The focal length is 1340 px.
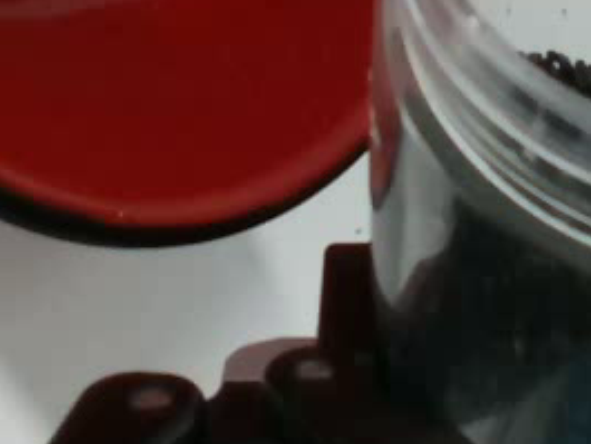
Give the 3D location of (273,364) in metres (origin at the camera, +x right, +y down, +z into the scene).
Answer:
(-0.002, 0.016, 0.149)

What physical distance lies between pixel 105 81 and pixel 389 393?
0.143 metres

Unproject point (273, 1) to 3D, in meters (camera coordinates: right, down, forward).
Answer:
(-0.005, -0.045, 0.273)

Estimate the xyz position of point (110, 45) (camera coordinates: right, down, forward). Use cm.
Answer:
(-3.7, -3.5, 27.0)

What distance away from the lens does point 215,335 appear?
0.316 metres

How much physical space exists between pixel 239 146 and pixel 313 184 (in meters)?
0.015

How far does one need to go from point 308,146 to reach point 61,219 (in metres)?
0.057

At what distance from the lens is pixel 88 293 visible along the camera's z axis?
29.2 centimetres

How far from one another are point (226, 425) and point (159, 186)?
9.1cm

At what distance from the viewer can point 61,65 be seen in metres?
0.263

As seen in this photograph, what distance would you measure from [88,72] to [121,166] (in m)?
0.038

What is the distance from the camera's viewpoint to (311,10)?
270 millimetres

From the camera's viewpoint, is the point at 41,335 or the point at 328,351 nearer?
the point at 328,351

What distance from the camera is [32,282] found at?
28.2cm

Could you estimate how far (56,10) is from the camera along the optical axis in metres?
0.272

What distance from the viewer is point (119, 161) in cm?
23.4

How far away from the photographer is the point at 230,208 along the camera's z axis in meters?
0.234

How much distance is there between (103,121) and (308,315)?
10.4cm

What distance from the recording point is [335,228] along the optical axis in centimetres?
33.8
